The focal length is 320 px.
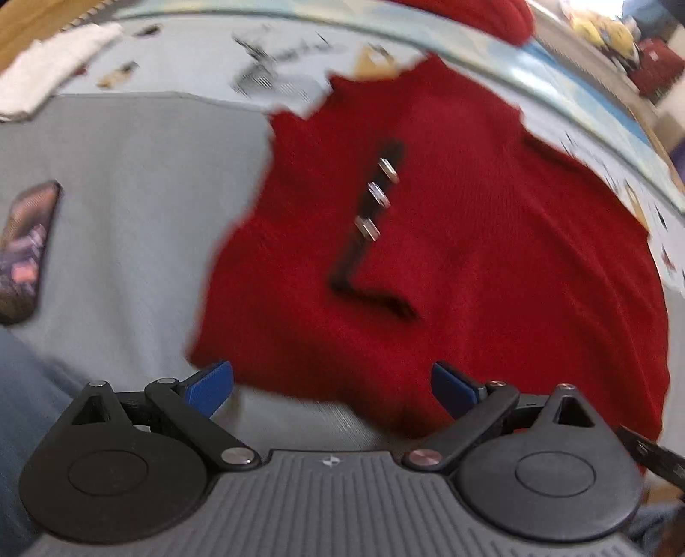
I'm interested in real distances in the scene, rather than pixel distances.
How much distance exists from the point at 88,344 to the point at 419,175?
12.69 inches

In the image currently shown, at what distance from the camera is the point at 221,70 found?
1.152ft

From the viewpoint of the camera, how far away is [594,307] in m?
0.268

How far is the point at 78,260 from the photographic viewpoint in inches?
8.54

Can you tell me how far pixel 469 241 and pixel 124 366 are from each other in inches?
11.74

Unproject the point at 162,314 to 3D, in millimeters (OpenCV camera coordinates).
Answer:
(-132, 21, 215)

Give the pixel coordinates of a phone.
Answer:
(25, 248)

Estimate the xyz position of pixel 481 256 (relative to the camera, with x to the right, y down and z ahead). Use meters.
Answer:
(0.126, -0.026, 0.256)

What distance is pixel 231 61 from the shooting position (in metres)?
0.365

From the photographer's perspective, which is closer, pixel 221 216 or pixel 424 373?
pixel 424 373

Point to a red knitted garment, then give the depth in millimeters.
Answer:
[450,223], 260 millimeters

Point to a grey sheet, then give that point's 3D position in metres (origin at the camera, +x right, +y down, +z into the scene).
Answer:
(129, 192), at (-0.202, -0.092, 0.252)

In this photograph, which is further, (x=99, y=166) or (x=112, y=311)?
(x=99, y=166)

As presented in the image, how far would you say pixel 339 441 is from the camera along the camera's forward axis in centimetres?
20.0

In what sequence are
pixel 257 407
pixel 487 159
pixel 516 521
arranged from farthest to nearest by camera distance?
pixel 487 159, pixel 257 407, pixel 516 521

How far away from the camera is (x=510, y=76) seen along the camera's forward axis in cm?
50.6

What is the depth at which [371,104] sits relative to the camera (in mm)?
327

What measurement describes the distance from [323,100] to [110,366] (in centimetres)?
35.3

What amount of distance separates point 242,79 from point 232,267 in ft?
0.966

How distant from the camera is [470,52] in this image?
20.34 inches
